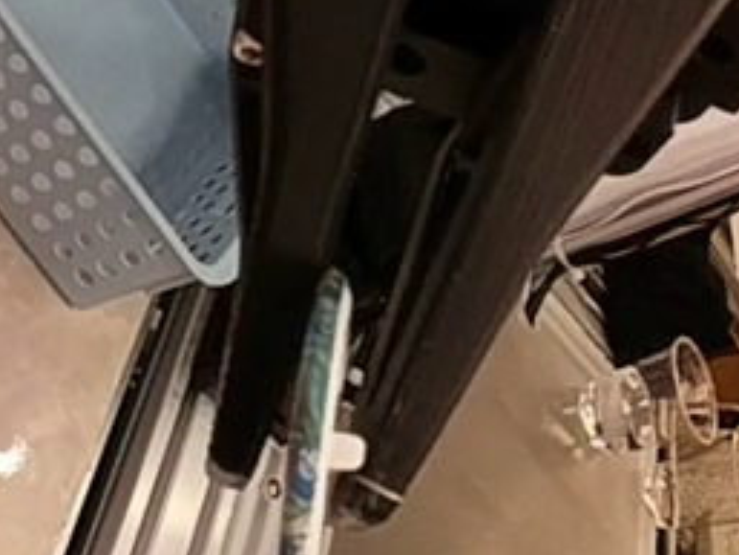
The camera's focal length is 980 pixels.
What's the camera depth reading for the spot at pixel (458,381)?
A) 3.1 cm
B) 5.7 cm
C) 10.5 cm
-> C
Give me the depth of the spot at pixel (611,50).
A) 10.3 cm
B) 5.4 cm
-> A
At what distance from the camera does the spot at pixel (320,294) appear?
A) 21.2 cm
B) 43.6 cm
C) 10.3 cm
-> C
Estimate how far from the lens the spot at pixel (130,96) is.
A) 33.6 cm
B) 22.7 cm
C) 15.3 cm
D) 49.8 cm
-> D
